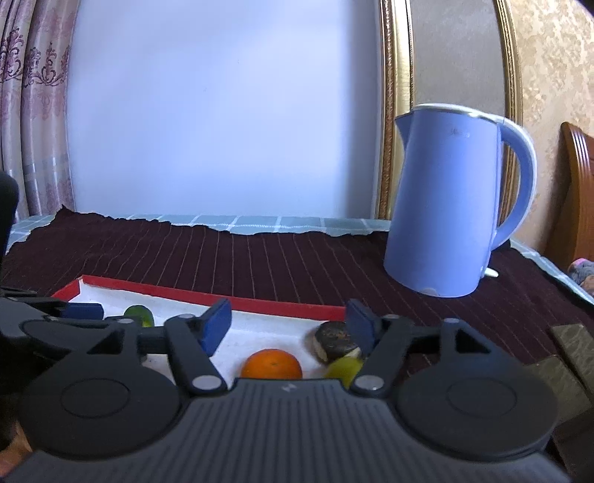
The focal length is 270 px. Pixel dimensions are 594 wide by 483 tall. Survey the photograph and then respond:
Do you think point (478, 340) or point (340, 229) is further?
point (340, 229)

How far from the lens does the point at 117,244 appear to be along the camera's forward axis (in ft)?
1.36

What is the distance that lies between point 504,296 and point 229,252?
1.301ft

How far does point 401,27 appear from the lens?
478 mm

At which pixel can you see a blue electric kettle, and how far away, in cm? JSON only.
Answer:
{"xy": [449, 208], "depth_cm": 27.6}

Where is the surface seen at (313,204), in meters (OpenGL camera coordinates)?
(0.072, 0.089, -0.785)

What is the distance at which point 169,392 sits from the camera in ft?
0.16

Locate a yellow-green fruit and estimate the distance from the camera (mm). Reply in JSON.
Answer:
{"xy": [345, 368], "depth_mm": 157}

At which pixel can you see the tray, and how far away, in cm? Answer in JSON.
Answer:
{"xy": [282, 307], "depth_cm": 23.3}

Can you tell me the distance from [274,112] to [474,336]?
745mm

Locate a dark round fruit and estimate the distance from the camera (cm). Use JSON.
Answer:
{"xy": [334, 340], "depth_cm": 20.4}

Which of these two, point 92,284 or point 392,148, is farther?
point 392,148

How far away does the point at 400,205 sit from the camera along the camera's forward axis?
0.33m

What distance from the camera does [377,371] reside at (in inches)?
2.39

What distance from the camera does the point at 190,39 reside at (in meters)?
0.65

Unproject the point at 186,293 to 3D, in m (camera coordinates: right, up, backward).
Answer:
(-0.095, -0.054, -0.242)

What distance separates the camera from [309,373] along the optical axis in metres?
0.19

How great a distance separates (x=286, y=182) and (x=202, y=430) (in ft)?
2.48

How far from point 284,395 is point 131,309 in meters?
0.22

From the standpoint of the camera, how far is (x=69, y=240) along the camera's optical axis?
41.9 cm

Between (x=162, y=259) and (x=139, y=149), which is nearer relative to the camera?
(x=162, y=259)
